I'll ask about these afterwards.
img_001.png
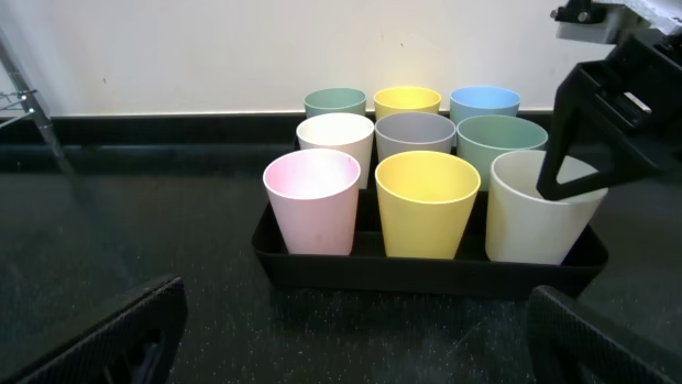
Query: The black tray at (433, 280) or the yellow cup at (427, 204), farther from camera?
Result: the black tray
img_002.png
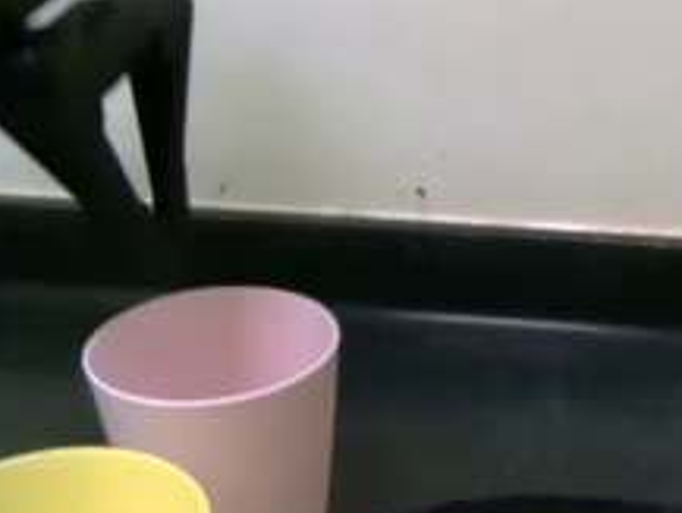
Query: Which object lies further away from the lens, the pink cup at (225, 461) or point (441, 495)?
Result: point (441, 495)
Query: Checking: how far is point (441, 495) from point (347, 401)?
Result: about 77 millimetres
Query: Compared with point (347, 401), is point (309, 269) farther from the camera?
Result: yes
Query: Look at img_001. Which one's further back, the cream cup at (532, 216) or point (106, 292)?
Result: point (106, 292)
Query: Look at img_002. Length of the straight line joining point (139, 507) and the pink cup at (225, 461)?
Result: about 34 millimetres
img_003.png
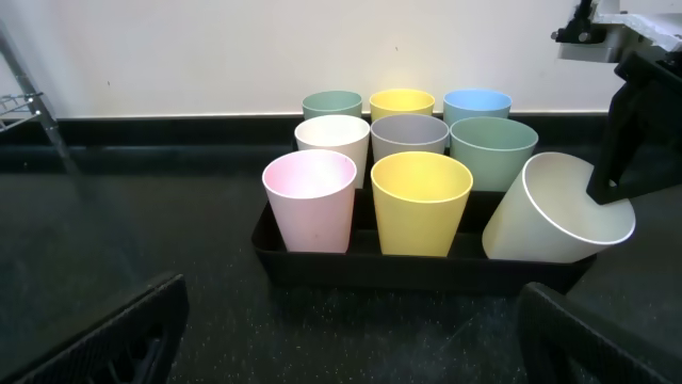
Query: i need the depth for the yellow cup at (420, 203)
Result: about 227 millimetres
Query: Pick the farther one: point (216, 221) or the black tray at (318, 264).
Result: point (216, 221)
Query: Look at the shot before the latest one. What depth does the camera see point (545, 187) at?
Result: about 479 millimetres
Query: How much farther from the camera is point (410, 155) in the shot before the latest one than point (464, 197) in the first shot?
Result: 258 millimetres
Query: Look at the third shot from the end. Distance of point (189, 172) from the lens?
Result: about 472 millimetres
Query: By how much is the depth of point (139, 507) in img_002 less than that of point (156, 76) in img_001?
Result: 227 millimetres
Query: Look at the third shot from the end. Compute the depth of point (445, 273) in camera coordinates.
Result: about 256 millimetres
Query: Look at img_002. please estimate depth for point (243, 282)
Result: about 521 millimetres
